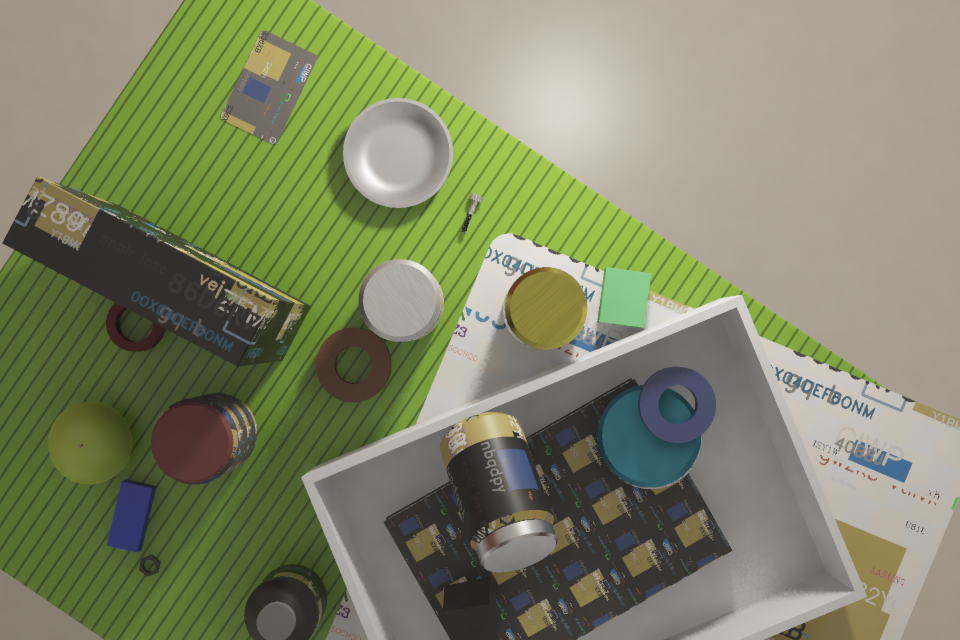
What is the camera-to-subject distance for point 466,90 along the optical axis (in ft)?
7.176

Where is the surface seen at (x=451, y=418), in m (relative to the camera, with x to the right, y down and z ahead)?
(-0.023, 0.078, 1.419)

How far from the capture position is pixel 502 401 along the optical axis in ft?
4.657

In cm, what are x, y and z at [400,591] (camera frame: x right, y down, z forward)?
(-6.9, 23.4, 153.5)

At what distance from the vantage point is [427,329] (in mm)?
1422

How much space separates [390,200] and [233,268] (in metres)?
0.157

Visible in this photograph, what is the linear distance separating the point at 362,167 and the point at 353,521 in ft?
1.001

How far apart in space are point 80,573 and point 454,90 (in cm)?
87.7

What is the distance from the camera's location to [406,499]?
1.536 meters

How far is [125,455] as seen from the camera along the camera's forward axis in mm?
1498

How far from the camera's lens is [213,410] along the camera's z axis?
1.393 m

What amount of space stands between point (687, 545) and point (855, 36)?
0.918m

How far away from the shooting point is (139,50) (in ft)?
7.177

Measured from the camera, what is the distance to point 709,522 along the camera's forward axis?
4.926 feet

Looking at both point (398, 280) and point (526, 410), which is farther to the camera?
point (526, 410)

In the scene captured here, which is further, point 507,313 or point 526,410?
point 526,410

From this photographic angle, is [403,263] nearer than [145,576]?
Yes
